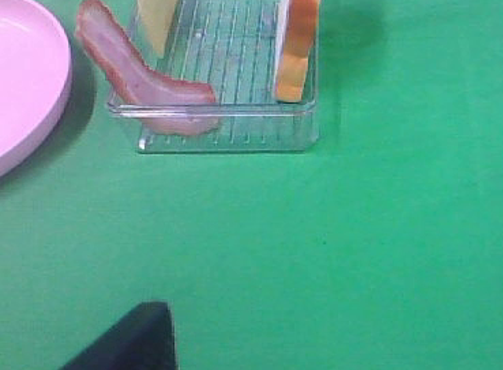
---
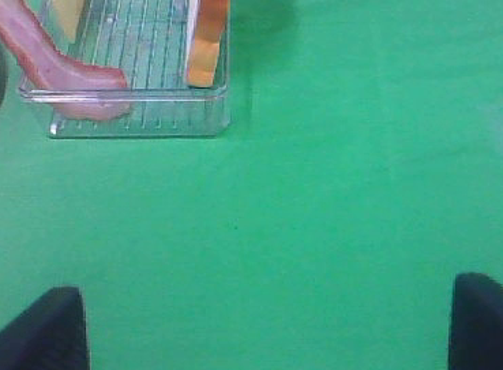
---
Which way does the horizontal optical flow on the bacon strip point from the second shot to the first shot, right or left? right
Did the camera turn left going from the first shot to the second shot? no
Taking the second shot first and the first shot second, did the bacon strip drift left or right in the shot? right
